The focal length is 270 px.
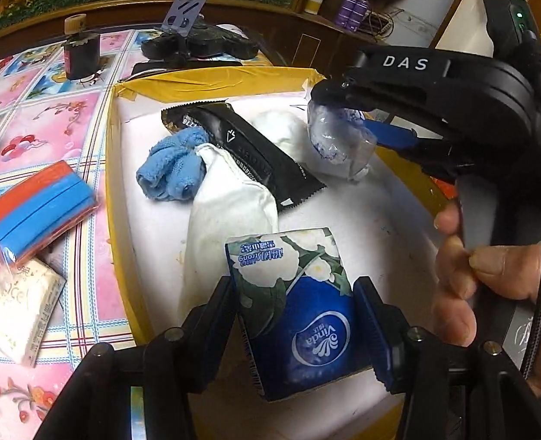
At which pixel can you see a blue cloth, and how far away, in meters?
(170, 172), 0.157 meters

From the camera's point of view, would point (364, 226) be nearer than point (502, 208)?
No

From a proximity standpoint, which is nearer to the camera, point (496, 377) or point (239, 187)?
point (496, 377)

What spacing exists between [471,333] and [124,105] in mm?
305

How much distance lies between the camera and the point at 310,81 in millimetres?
292

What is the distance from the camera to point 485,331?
3.00 inches

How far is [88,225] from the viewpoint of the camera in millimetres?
158

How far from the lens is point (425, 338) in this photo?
6.7cm

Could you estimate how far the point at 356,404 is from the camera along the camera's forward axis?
0.408 ft

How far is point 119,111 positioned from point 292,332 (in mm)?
238

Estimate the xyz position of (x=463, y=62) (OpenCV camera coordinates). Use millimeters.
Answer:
(69, -58, 65)

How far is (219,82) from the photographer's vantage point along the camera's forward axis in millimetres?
250

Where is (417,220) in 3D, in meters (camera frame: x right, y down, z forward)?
(0.133, 0.001, 0.216)

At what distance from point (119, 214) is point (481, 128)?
7.41 inches

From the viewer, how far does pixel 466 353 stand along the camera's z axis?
60 mm

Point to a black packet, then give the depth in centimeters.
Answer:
(250, 155), 17.8 centimeters

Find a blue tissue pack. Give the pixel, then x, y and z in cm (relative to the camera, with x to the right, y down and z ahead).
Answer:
[302,310], at (1.3, 3.7, 10.4)

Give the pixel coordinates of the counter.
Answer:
[58,125]

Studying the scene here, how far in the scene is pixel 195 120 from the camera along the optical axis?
190 mm

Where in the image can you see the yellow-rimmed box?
[113,180]

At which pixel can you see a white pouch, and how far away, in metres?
(228,207), 0.141 metres

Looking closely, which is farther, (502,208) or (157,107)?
(157,107)
